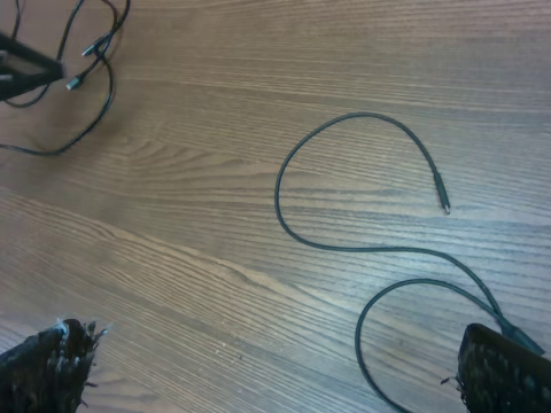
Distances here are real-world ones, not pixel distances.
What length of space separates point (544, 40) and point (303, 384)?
0.411 meters

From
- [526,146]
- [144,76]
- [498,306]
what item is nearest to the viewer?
[498,306]

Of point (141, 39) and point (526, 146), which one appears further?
point (141, 39)

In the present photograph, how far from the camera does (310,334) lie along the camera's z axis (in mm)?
369

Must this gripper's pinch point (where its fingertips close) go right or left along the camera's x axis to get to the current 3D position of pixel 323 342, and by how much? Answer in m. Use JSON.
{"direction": "right", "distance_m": 0.046}

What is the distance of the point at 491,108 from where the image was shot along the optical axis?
1.182 ft

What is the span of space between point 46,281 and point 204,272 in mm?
247

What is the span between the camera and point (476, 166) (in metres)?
0.352

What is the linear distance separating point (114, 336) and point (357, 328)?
0.955ft

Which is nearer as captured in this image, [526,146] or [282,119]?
[526,146]

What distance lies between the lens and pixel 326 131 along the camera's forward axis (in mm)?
417

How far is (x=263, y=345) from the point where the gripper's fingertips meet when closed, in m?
0.308

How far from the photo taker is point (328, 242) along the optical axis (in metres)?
0.385

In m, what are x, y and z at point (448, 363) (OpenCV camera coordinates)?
(0.151, 0.137, 0.322)

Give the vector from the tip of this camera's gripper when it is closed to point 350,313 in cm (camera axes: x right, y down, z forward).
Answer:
(7.2, 7.0, 26.6)

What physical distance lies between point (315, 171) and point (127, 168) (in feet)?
0.862

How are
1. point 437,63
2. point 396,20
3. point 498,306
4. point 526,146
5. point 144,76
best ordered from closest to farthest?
point 498,306 → point 526,146 → point 437,63 → point 396,20 → point 144,76

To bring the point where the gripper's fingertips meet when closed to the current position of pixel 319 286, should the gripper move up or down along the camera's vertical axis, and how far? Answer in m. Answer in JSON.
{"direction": "down", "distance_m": 0.046}

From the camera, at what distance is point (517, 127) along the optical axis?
1.142 feet

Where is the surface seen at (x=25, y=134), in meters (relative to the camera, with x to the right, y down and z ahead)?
(-0.404, -0.116, 0.603)

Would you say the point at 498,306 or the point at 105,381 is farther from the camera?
the point at 105,381

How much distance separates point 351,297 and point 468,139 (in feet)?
0.634

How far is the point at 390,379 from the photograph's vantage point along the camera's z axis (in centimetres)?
33.5

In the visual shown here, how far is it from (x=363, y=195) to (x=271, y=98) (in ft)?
0.554

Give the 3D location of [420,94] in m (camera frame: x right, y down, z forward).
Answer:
(0.153, -0.118, 0.389)

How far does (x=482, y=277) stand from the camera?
1.078ft

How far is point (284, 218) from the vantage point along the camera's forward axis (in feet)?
1.343
